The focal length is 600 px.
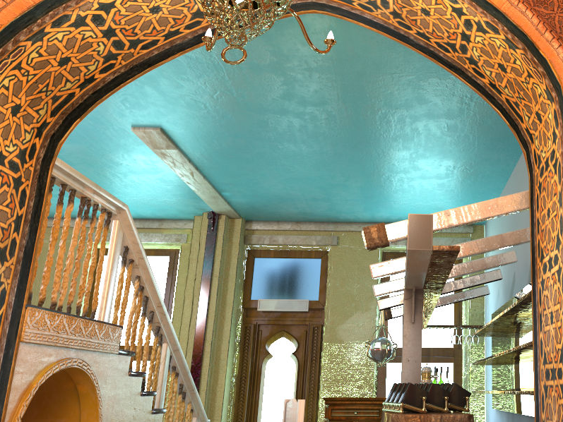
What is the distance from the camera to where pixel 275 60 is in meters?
5.97

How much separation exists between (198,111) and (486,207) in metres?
3.93

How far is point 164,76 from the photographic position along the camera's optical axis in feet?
21.5

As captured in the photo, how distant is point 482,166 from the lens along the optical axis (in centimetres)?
805

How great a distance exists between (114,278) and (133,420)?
1486 mm

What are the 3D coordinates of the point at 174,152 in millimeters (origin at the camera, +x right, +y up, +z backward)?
(-1351, 757, -8469)

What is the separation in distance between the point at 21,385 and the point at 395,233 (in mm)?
2812

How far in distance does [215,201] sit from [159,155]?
2.00 m

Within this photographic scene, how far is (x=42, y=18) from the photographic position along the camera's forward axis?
13.9ft

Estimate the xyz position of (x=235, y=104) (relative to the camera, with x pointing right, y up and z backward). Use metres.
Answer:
(-0.49, 1.17, -6.97)

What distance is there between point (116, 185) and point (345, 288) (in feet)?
13.6

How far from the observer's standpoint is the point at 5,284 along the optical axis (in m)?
4.52

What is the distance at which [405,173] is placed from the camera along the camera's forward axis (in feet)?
28.2

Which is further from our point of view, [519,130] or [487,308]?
[487,308]

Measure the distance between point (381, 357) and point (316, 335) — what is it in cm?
355

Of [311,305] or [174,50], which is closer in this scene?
[174,50]

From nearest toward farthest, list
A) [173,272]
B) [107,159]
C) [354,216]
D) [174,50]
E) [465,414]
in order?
[465,414]
[174,50]
[107,159]
[354,216]
[173,272]

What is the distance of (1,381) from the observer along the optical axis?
4486 millimetres

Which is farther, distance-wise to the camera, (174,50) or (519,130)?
(174,50)

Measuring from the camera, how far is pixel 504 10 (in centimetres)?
350

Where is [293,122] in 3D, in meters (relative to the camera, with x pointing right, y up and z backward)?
(0.14, 1.04, -7.28)

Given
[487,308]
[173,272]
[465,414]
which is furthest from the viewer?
[173,272]

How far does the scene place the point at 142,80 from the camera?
6.69 metres
